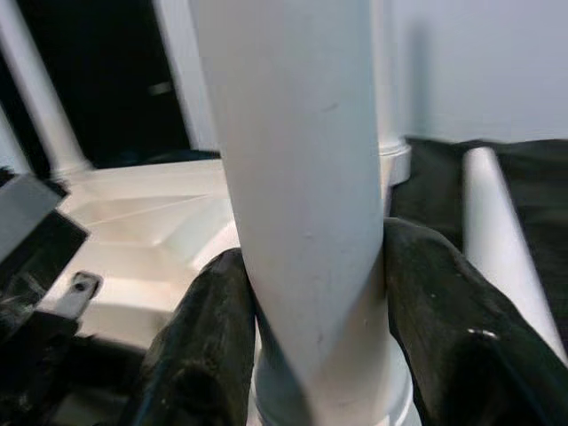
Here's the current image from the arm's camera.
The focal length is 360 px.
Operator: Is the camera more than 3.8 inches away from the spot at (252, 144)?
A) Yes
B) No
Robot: B) No
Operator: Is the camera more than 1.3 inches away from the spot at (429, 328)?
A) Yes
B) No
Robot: A) Yes
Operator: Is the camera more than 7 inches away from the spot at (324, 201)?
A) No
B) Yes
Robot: A) No
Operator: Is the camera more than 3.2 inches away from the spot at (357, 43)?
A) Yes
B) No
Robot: B) No
